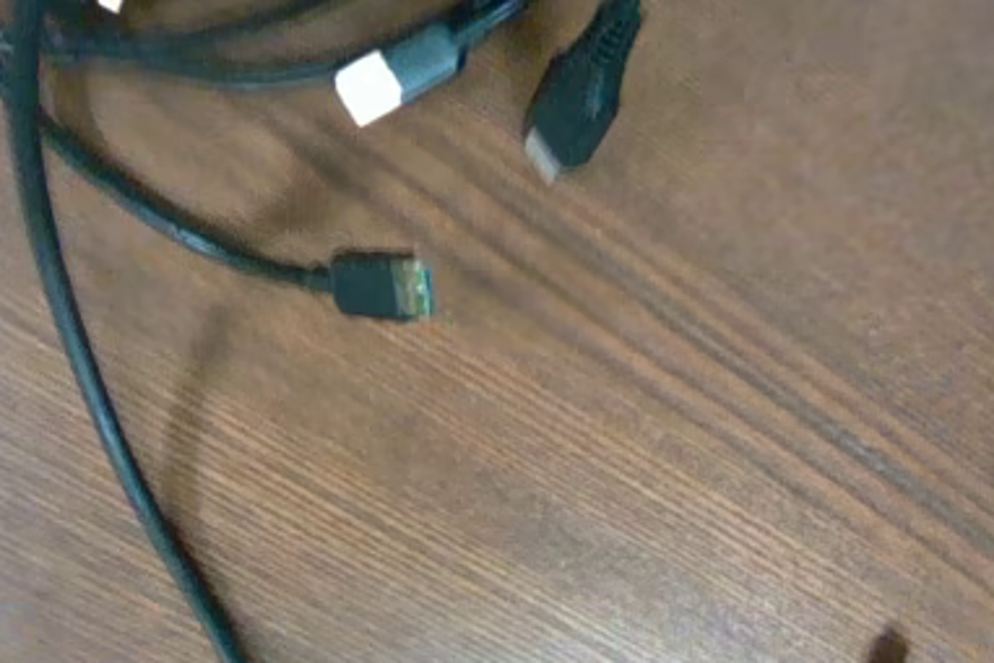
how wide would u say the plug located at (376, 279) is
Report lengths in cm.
1.6cm
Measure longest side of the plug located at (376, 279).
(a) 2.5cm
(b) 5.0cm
a
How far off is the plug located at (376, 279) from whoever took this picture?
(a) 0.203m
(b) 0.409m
a
